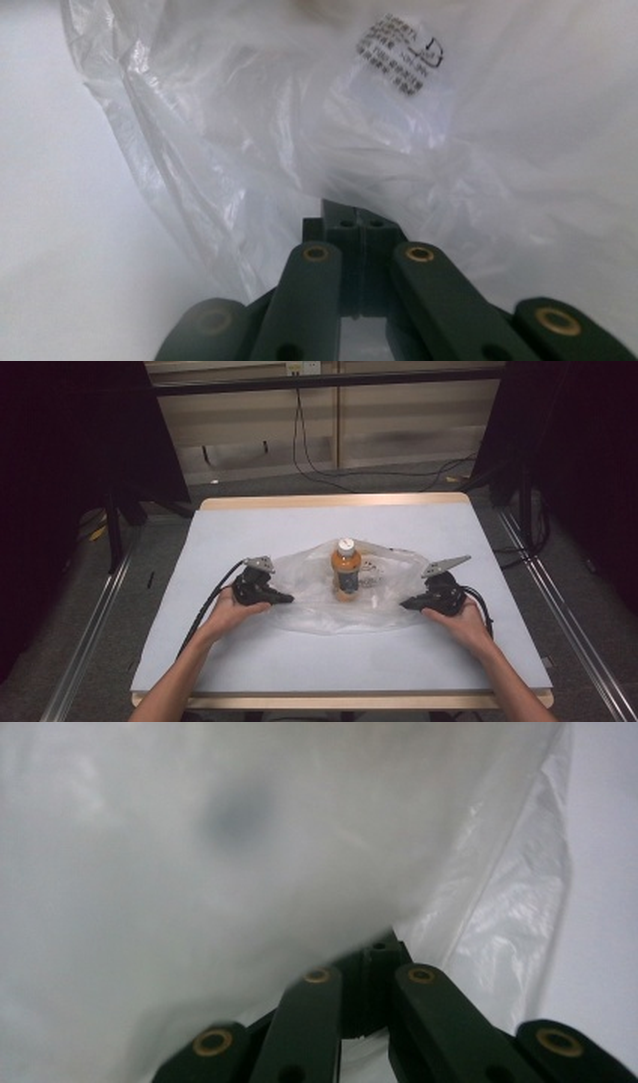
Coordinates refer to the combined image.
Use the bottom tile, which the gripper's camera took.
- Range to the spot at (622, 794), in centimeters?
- 18.9 cm.
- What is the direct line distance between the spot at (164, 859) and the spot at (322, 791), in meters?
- 0.079 m.
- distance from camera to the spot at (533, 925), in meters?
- 0.137 m.
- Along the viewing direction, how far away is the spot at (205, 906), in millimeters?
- 136 mm.
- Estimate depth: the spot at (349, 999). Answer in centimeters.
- 7.7 cm.
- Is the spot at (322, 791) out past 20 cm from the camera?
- No.
